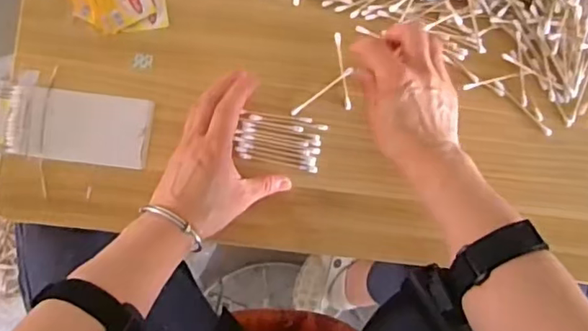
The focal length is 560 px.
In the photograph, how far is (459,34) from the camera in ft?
1.82

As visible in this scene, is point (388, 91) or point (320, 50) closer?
point (388, 91)

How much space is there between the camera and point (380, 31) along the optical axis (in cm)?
54.9

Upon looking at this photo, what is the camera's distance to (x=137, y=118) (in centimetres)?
53.7

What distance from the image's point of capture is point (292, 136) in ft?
1.76

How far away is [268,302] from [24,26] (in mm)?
700

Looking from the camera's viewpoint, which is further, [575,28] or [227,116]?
[575,28]

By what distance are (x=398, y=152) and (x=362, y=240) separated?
0.384ft

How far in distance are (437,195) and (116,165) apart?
0.974ft

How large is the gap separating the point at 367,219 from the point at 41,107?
32.8 cm

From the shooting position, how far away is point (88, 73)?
539 millimetres

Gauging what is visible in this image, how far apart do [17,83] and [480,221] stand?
1.416ft

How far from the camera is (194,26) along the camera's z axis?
545 millimetres

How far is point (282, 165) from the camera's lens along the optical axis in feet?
1.75

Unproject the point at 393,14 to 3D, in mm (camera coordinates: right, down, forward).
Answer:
(96, -146, 545)

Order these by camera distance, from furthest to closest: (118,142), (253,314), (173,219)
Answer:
(253,314) > (118,142) > (173,219)

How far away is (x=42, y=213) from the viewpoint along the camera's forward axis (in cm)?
53.3

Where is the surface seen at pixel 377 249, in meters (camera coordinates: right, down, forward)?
(0.081, 0.081, 0.545)

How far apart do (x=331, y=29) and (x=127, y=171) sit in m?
0.24

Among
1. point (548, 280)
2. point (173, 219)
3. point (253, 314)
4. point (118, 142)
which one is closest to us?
point (548, 280)

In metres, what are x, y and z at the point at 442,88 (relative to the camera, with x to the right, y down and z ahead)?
(0.126, -0.066, 0.477)

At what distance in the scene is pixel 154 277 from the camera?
0.44m
